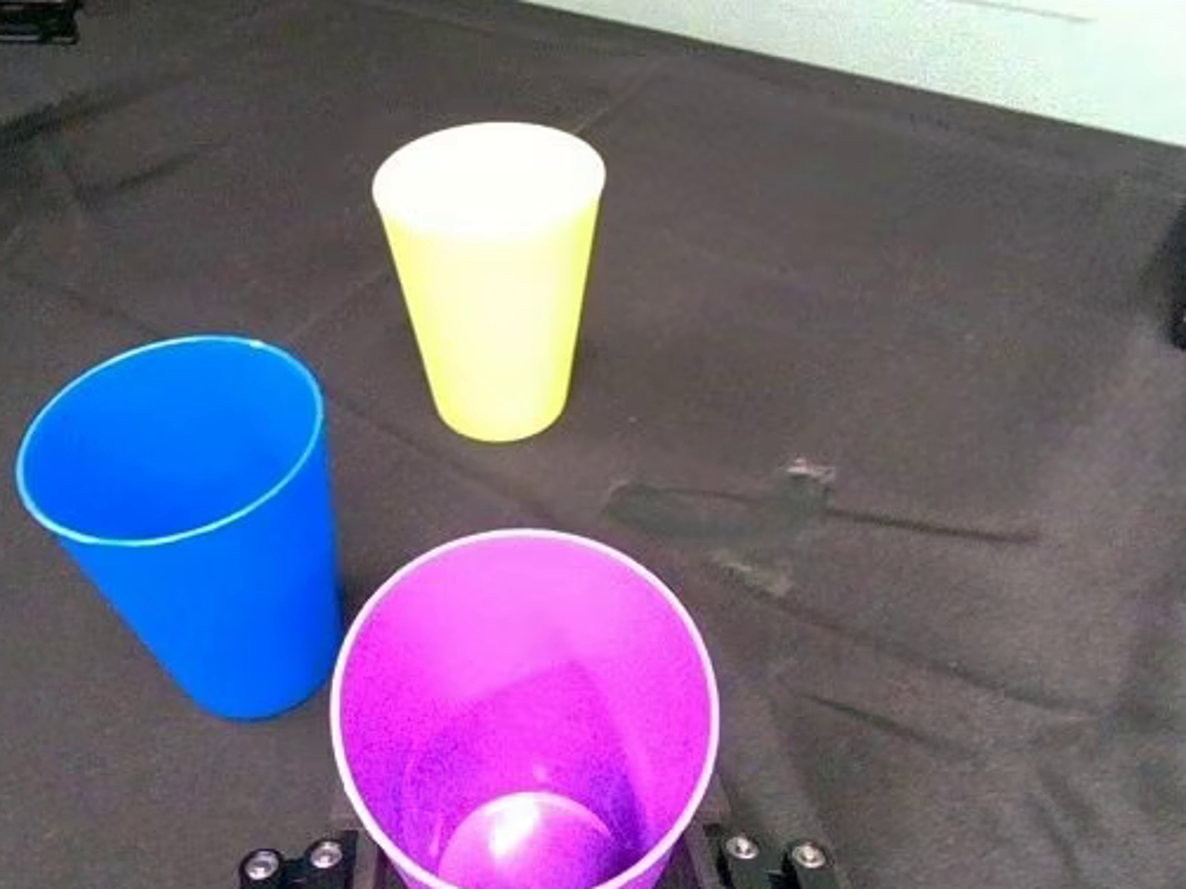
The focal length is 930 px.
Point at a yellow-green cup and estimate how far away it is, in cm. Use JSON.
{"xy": [486, 284], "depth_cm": 24.9}
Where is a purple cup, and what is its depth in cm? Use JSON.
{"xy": [526, 734], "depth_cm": 18.9}
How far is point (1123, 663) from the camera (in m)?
0.232
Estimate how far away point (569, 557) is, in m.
0.165
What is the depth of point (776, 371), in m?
0.319
